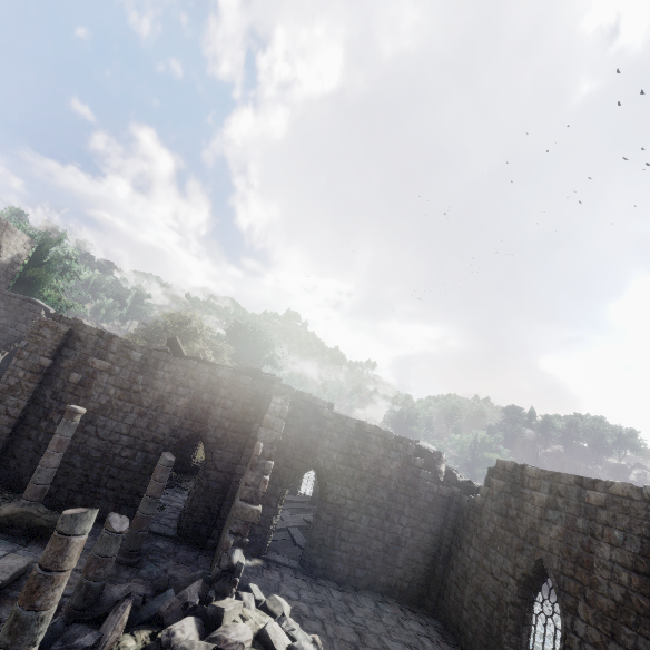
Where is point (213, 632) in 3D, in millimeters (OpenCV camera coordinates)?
(-2517, 6919, 8049)

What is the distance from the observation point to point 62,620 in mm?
7558

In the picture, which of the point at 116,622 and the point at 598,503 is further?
the point at 598,503

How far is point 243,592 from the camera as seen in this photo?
998 cm

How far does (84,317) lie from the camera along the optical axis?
174 ft

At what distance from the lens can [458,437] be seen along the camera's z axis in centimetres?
6997

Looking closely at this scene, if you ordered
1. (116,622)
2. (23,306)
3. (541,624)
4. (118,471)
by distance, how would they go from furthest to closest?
1. (541,624)
2. (23,306)
3. (118,471)
4. (116,622)

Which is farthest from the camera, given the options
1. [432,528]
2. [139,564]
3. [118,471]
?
[432,528]

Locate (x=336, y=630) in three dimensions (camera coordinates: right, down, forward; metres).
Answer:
(0.36, 9.88, 11.62)

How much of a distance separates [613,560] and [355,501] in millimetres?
9106

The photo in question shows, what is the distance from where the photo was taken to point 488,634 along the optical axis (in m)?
12.4

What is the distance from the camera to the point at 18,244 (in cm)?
2504

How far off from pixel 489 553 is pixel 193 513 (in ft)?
38.1

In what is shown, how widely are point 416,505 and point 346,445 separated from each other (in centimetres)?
418

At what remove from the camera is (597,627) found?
9357mm

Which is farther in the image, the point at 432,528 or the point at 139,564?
the point at 432,528

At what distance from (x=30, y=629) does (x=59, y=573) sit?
714 millimetres

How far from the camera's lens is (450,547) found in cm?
1586

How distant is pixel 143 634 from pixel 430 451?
1601cm

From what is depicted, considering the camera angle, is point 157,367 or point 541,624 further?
point 541,624

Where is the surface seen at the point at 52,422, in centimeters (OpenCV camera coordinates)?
(-1102, 397, 1431)

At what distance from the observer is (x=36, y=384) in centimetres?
1420

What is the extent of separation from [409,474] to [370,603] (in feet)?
17.0
